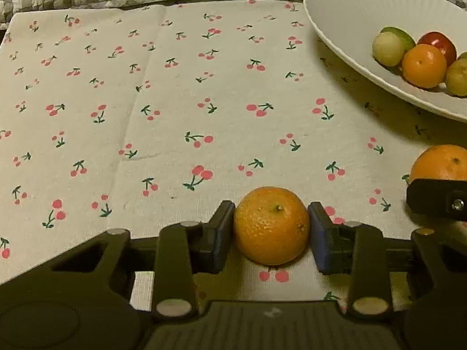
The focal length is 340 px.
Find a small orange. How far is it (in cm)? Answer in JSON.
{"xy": [272, 226], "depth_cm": 13.2}
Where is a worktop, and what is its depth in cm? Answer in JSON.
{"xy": [141, 120], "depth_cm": 20.4}
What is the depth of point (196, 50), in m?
0.27
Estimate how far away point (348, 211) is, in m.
0.17
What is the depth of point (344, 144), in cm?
19.9
